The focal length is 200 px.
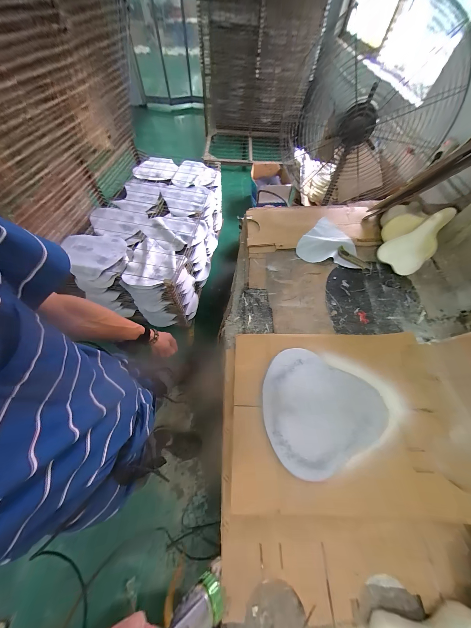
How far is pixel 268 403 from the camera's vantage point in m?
0.614

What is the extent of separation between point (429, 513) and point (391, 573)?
0.158 m

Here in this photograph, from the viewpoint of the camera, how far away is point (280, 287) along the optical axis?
0.831 m

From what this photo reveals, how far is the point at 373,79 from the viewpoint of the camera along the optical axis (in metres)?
0.803

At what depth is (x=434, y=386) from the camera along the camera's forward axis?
0.648 m

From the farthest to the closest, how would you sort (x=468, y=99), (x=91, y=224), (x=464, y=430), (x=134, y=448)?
(x=468, y=99) → (x=91, y=224) → (x=464, y=430) → (x=134, y=448)

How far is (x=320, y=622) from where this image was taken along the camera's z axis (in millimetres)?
427

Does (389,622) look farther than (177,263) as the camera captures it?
No

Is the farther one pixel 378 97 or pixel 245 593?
pixel 378 97

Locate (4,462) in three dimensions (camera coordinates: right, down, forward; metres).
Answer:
(-0.231, 0.149, 0.205)

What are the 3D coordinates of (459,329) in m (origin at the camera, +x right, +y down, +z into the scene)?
(0.800, 0.055, 0.730)

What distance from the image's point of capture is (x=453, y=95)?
76.6 centimetres

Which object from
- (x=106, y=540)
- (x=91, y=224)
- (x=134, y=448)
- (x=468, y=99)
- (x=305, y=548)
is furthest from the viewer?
(x=468, y=99)

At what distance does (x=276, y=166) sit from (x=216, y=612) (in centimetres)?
290.6

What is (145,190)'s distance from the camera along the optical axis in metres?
1.458

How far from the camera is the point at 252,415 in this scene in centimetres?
60.1

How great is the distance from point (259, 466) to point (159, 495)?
84.2cm

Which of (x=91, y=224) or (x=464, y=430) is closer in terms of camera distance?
(x=464, y=430)

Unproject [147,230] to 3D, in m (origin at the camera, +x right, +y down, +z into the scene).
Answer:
(-0.546, -0.515, 1.260)

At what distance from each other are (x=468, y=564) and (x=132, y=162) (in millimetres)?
2643

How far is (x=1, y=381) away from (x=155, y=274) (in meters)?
0.961

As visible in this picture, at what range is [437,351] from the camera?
0.676 metres

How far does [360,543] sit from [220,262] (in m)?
1.888
